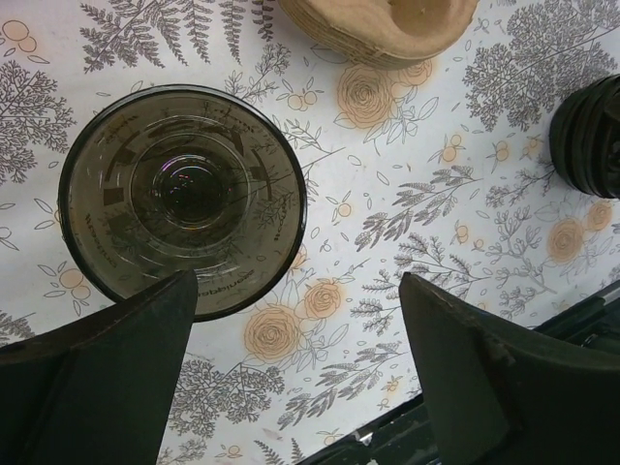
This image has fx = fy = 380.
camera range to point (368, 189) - 261 mm.
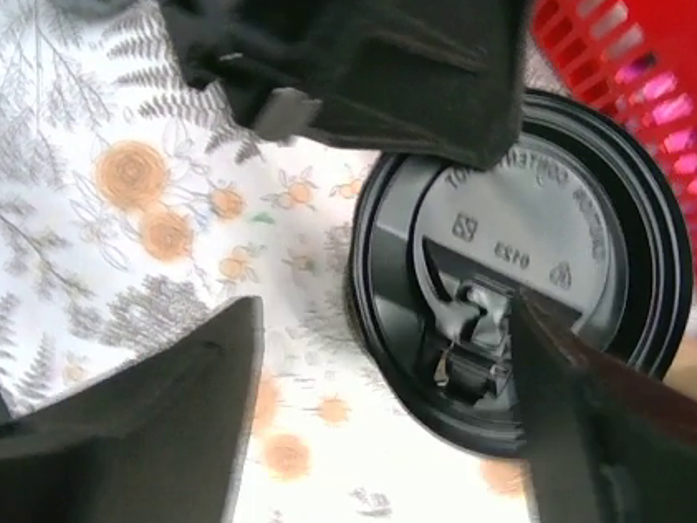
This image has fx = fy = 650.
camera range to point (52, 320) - 375 mm.
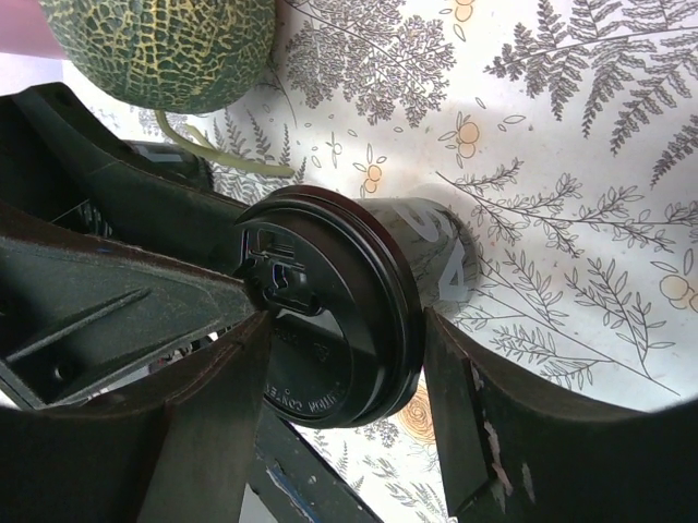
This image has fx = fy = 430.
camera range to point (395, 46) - 217 mm.
